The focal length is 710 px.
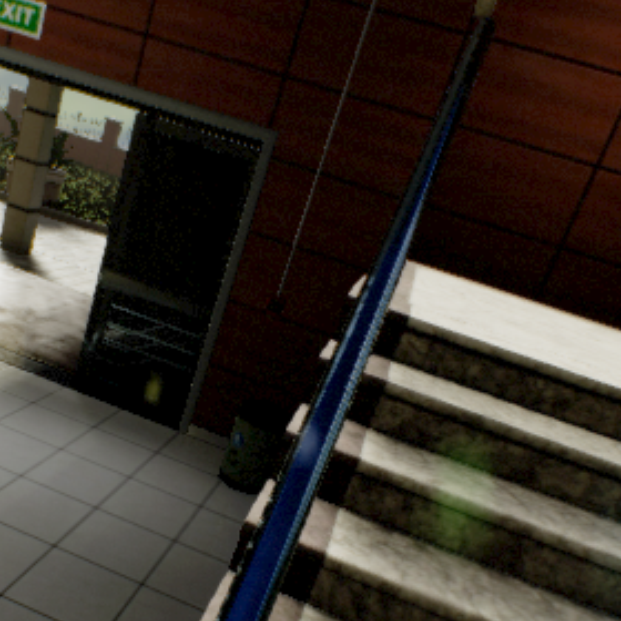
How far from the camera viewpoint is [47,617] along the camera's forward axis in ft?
9.38

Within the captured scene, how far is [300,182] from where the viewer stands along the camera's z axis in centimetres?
497

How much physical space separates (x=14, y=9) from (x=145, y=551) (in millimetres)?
3880

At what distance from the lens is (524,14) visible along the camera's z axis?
467 cm

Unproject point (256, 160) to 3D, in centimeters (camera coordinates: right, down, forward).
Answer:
(-42, -103, 525)

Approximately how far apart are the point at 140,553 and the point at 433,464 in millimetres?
2047

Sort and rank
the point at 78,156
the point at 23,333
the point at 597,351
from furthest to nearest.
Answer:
the point at 78,156 > the point at 23,333 > the point at 597,351

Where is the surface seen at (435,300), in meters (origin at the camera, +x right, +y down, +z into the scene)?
(0.53, -0.02, 3.25)

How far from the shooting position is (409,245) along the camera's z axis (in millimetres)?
1564

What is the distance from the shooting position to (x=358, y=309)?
1366 mm

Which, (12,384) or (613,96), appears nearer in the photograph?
(613,96)

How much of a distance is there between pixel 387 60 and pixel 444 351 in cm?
278

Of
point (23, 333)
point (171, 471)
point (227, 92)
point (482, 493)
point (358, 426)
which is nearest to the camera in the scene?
point (482, 493)

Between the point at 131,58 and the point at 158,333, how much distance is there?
1.96 meters

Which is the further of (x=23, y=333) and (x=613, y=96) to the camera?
(x=23, y=333)

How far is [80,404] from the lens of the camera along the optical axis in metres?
5.20

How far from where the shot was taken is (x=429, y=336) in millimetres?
2585

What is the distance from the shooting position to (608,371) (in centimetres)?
281

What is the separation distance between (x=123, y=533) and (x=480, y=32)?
2.88m

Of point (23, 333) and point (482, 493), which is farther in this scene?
point (23, 333)

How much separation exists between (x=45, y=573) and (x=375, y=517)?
1915mm

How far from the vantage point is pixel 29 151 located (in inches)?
447

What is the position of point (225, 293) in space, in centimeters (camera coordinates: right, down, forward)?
(-64, -9, 512)
